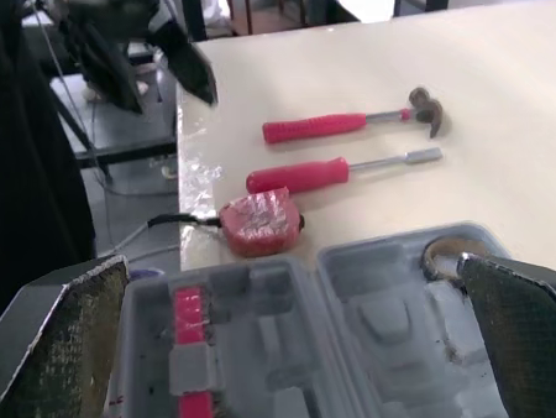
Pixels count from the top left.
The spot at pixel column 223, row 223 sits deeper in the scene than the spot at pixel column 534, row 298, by 27.8cm.
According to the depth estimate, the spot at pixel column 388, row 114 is 49.5cm from the camera.
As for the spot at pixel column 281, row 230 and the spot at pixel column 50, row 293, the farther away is the spot at pixel column 281, row 230.
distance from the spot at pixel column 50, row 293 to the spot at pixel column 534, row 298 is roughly 7.4cm
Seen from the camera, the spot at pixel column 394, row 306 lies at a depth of 29.8cm.
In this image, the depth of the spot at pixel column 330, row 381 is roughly 24.6cm.
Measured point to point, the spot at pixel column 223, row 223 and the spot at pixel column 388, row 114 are 23.0cm apart.
